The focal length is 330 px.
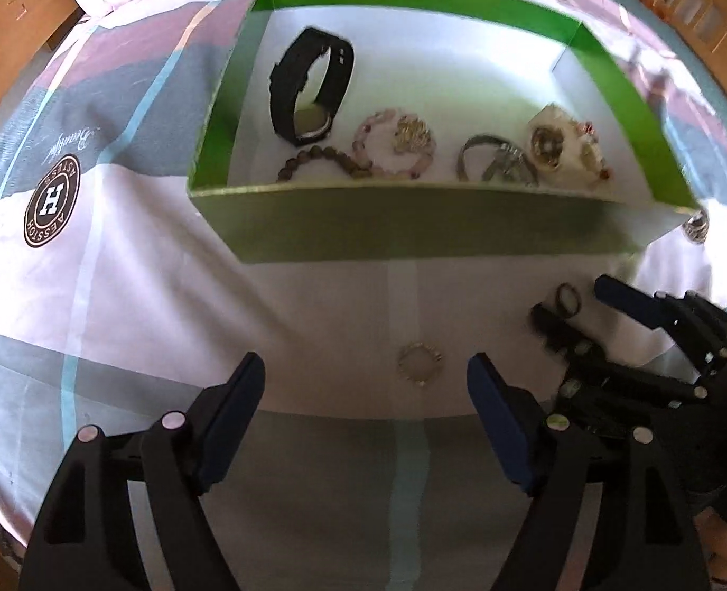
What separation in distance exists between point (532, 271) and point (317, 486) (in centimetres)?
16.6

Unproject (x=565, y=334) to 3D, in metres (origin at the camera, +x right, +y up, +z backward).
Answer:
(0.097, -0.021, -0.134)

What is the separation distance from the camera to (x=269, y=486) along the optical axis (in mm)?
137

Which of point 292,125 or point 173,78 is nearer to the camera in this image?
point 292,125

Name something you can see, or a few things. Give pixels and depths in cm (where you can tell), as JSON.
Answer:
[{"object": "beaded ring", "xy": [420, 365]}, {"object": "bed", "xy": [117, 299], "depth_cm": 15.3}, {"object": "green box", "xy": [417, 236], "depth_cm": 14.2}]

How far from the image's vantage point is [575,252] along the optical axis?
17.6 cm

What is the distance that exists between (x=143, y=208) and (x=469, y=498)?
248mm

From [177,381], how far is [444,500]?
0.492ft

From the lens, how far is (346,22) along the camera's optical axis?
19.2cm

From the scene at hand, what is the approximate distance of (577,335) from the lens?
0.128m

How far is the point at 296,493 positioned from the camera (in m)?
0.137

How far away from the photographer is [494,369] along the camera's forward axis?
100 millimetres

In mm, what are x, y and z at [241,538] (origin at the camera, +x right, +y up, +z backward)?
(-63, -129, -127)

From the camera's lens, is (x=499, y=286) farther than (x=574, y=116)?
No

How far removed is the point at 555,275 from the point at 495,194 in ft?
0.328

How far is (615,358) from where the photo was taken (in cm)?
16.4

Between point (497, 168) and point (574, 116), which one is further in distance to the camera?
point (574, 116)

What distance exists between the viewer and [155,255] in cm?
15.6
